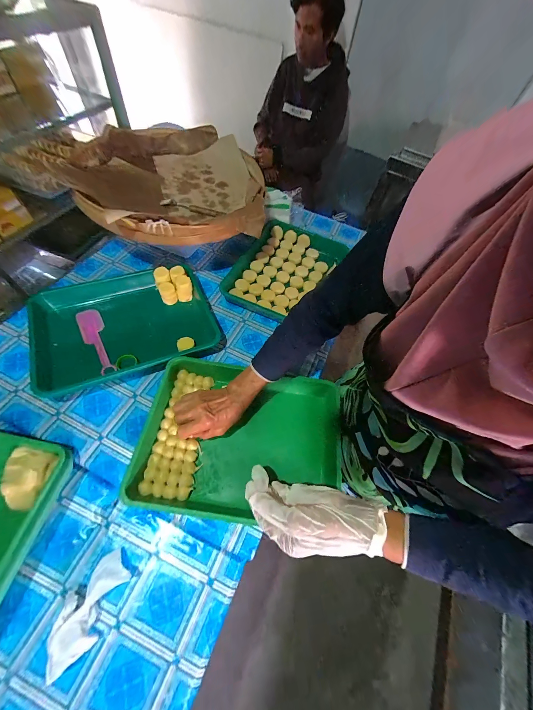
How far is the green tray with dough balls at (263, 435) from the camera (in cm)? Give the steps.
Edges: (121, 484), (341, 483)
Actual size: about 42.5 cm
Apparent size = sqrt((341 - 121)^2 + (484 - 483)^2) = 220 px
Focal length: about 260 px
Distance = focal length * actual size / apparent size = 260 * 42.5 / 220 = 50.2 cm
